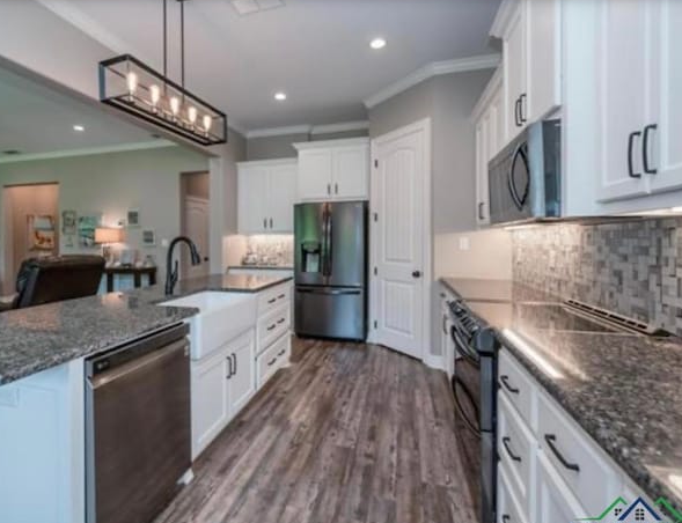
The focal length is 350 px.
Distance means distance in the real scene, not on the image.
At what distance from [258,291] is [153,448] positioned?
134 centimetres

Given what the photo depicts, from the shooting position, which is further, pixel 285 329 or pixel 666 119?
pixel 285 329

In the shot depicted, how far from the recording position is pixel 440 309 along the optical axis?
345 cm

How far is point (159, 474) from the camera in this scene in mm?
1511

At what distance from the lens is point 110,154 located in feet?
20.4

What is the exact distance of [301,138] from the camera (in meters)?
5.30

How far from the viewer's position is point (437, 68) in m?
3.44

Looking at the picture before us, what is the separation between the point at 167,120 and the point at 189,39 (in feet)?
3.42

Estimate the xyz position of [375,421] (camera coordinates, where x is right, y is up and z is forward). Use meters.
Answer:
(0.24, -1.11, 2.41)

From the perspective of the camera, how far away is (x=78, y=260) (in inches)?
127

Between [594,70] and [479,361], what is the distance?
1.17 metres

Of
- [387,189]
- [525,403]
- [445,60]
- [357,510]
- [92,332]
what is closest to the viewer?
[525,403]

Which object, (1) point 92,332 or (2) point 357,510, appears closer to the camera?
(1) point 92,332

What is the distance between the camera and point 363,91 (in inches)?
160

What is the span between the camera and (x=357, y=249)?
4262mm

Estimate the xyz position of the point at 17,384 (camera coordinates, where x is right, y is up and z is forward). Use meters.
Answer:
(-1.09, -0.42, 1.18)

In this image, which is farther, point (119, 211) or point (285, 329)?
point (119, 211)

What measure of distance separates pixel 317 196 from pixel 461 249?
2027 mm

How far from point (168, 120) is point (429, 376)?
2949mm

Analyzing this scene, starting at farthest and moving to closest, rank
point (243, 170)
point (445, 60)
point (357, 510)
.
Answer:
point (243, 170), point (445, 60), point (357, 510)

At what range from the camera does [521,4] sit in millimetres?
1769

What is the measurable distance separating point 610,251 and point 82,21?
12.3 ft

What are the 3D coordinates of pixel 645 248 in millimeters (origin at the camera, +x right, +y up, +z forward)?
(1237, 53, 1433)
